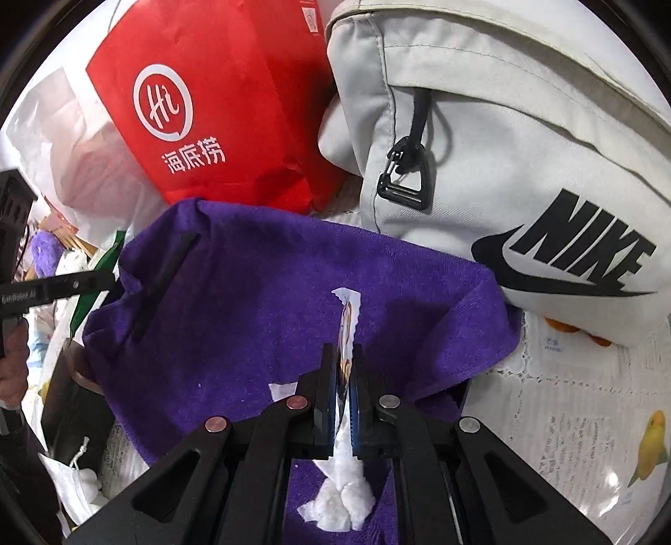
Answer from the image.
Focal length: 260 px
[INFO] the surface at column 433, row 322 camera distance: 148 mm
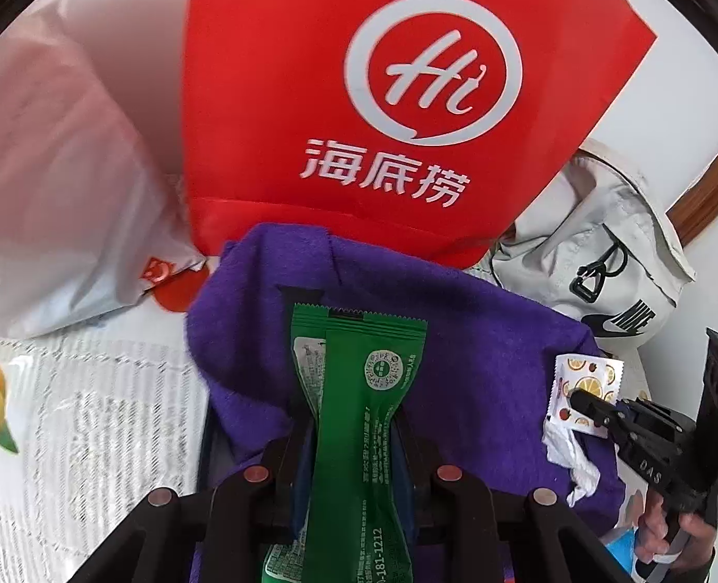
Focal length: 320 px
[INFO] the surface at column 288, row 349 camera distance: 181 mm
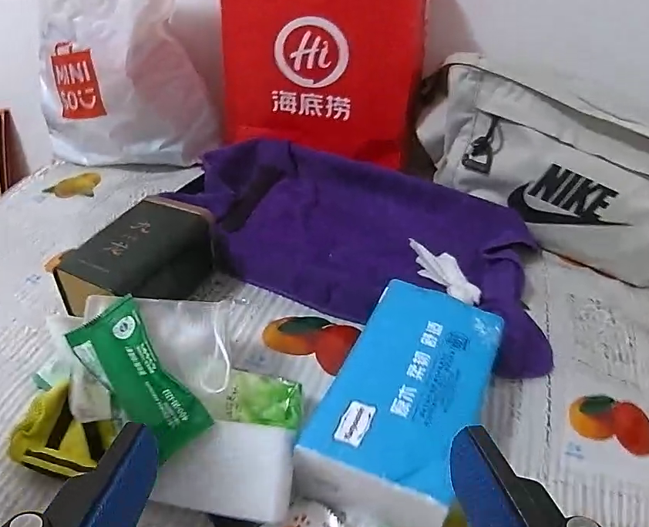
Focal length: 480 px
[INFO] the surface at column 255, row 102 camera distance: 559 mm
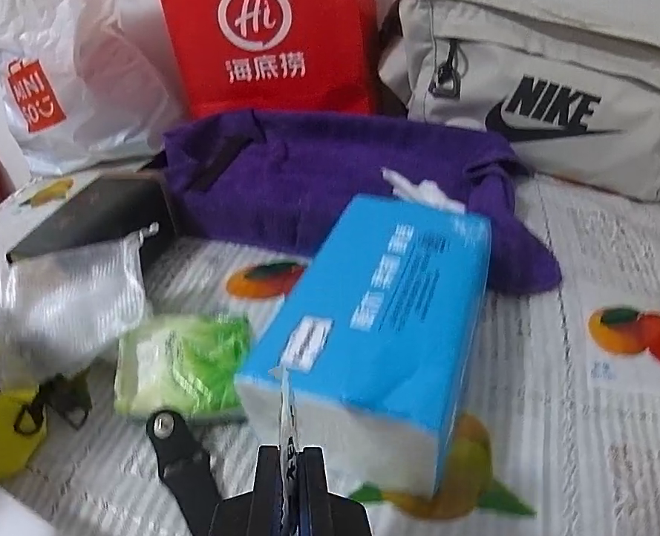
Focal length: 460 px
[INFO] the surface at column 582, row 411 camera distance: 211 mm
